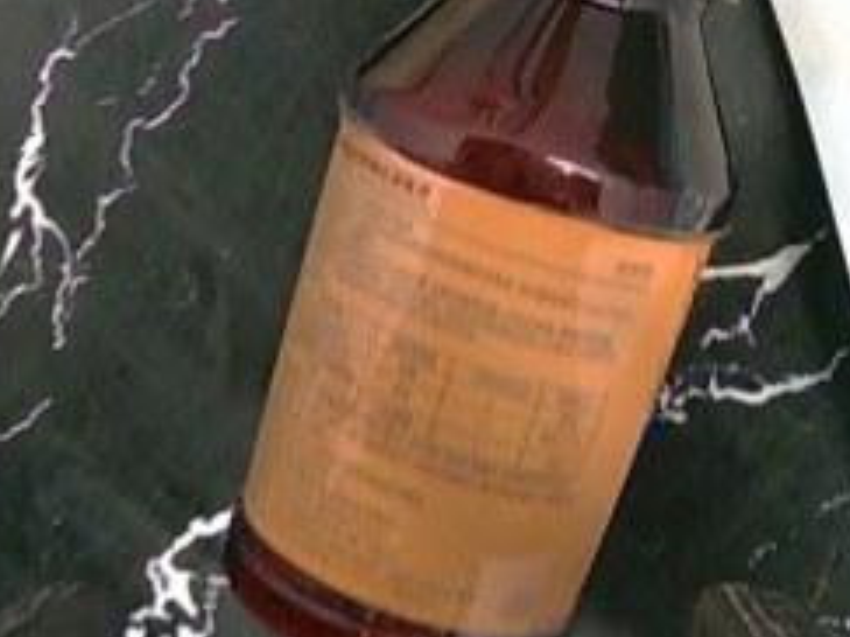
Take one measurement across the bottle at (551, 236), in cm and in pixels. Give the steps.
Actual span: about 3.9 cm
Opposite edges: (335, 165), (693, 284)
Span in the image = sqrt((693 - 335)^2 + (284 - 165)^2) = 377 px
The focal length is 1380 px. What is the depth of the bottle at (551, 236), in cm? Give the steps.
Depth = focal length * actual span / span in the image = 1380 * 3.9 / 377 = 14.3 cm
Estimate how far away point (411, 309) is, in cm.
14.1
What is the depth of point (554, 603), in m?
0.16
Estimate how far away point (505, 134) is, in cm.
13.5
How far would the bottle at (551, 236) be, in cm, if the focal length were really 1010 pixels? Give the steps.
Depth = focal length * actual span / span in the image = 1010 * 3.9 / 377 = 10.4 cm
